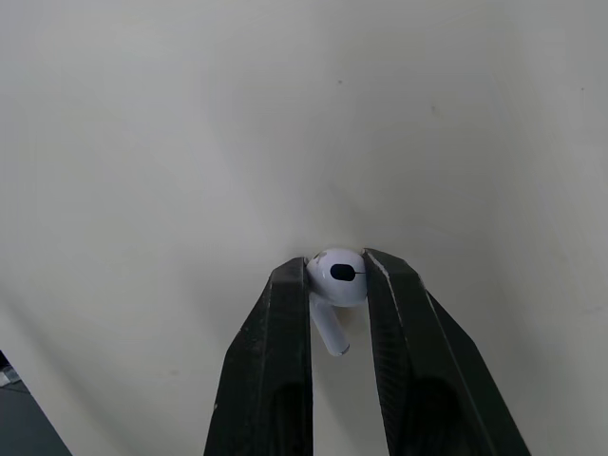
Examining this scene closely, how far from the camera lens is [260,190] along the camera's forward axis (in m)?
0.10

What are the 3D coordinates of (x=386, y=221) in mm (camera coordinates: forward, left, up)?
(97, -21, 2)

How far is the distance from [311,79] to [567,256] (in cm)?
7.9

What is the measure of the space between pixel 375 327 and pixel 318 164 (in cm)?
4.2

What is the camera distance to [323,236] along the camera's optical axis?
3.96 inches

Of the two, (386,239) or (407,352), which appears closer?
(407,352)

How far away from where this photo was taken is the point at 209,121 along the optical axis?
0.10 metres

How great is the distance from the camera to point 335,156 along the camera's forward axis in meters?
0.09

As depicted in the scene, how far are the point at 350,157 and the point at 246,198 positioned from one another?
3.0 centimetres

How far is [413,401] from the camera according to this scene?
6.1 centimetres

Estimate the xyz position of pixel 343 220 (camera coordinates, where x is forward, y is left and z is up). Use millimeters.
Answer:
(99, -10, 2)

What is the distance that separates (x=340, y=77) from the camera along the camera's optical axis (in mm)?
89

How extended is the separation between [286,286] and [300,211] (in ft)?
0.09

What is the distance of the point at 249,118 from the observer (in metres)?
0.09

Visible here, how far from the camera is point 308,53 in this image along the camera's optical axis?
0.09 m

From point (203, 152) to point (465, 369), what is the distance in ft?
0.26

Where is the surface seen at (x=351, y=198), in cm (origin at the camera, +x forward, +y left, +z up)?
(9.7, -1.2, 0.8)

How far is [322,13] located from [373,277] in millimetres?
63

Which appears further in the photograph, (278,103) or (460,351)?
(278,103)

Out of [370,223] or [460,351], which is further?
[370,223]

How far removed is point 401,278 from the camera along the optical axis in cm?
7.7
